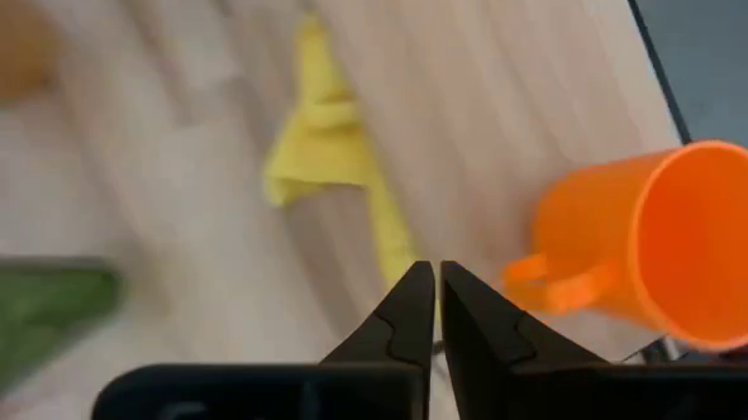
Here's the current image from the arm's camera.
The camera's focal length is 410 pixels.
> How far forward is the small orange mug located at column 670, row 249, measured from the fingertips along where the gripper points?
8.7 centimeters
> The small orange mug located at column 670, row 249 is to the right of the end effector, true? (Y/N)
Y
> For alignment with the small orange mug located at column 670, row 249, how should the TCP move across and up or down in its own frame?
right 12.3 centimeters; down 3.6 centimeters
